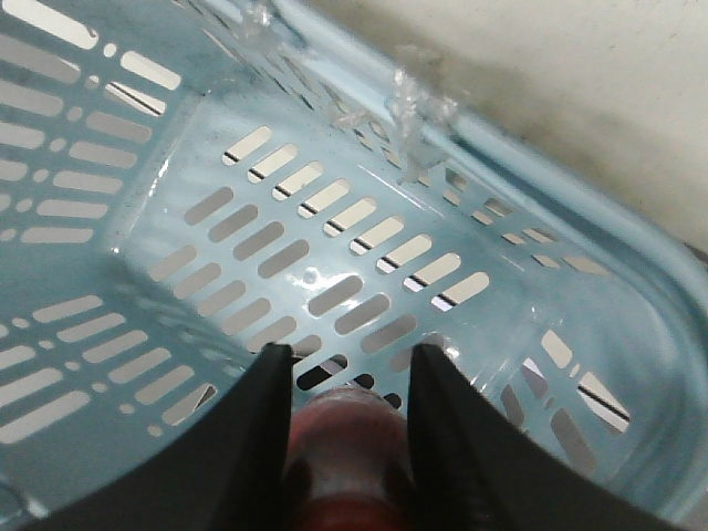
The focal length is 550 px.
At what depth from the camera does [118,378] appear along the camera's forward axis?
0.282 meters

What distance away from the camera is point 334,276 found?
31.4 cm

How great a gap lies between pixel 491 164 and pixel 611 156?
106 mm

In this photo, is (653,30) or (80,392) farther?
(80,392)

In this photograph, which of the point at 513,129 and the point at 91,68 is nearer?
the point at 513,129

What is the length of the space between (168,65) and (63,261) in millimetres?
128

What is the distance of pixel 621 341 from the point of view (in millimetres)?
166

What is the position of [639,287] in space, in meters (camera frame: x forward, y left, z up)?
(0.142, -0.074, -0.010)

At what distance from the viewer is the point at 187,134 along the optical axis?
12.65 inches

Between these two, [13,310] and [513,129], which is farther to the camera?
[13,310]

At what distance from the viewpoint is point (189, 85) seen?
0.303m

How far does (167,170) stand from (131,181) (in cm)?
2.2

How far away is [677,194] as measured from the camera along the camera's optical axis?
8.27 inches

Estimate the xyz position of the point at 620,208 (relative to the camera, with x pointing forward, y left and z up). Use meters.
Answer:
(0.133, -0.064, 0.010)

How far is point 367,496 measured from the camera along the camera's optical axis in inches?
3.67

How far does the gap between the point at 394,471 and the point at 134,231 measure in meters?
0.283

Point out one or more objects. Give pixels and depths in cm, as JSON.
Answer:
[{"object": "slotted basket floor", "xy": [277, 222], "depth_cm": 32.3}, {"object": "coke", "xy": [345, 437], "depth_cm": 10.8}]

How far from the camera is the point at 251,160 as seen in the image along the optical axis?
32.4cm
